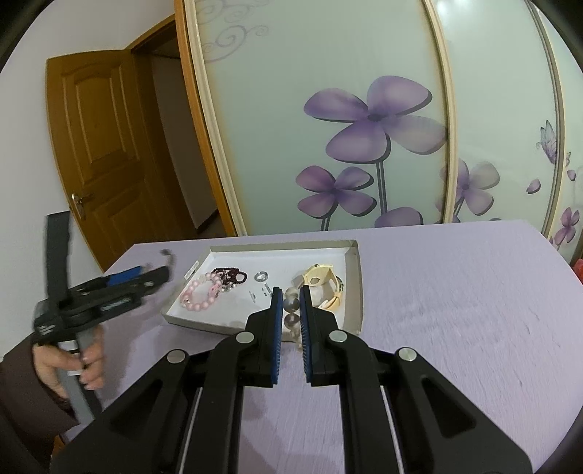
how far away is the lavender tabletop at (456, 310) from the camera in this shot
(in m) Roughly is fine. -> About 0.23 m.
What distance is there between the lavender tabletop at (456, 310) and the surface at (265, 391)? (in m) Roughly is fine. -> About 0.26 m.
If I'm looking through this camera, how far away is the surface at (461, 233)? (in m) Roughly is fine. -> About 0.36 m.
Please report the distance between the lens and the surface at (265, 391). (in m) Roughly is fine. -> About 0.20 m.
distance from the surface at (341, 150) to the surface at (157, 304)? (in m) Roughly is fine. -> About 0.66 m.
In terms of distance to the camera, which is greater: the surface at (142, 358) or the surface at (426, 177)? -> The surface at (426, 177).
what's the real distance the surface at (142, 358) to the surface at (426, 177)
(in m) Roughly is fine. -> About 0.89 m.
